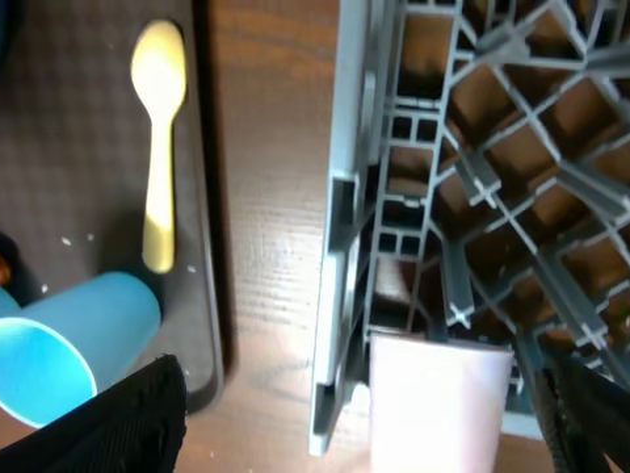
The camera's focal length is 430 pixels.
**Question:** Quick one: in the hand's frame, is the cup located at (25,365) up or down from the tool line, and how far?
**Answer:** 0.112 metres down.

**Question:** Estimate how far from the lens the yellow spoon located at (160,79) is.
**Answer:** 0.250 metres.

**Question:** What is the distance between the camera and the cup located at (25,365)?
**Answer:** 0.262 metres.

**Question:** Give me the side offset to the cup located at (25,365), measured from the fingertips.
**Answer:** 0.204 metres to the left.

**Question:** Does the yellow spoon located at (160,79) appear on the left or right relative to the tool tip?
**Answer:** Left.

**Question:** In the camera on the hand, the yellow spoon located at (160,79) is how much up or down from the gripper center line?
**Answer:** 0.050 metres up.

